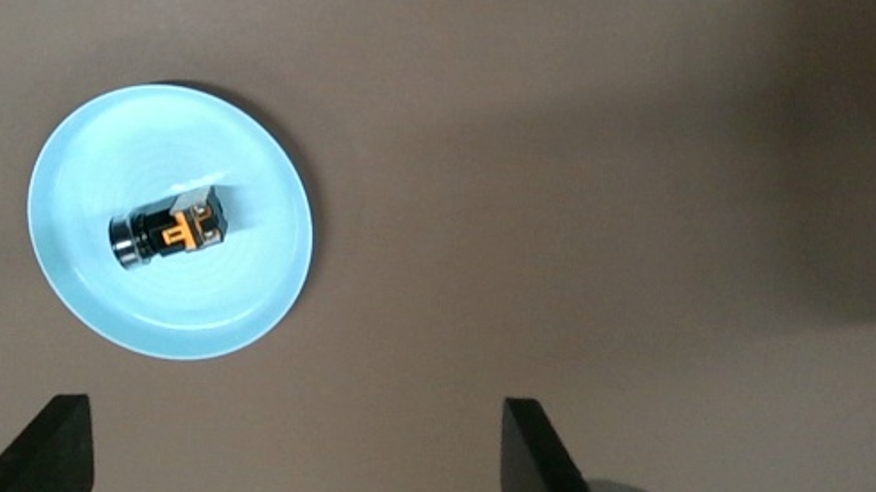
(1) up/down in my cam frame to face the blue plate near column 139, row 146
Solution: up
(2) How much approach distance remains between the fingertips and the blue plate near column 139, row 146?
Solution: 28.0 centimeters
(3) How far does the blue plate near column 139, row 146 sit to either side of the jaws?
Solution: 11.8 centimeters to the left
